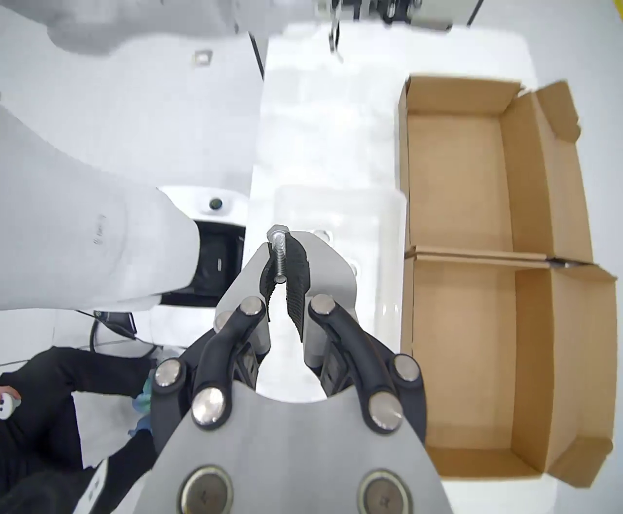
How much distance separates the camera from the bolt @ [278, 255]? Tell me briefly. 0.125 m.
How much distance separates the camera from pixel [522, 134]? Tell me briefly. 0.385 m.
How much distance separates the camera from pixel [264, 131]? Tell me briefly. 0.491 m.
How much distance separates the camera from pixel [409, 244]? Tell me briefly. 0.392 m.
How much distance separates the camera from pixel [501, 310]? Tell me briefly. 0.381 m.
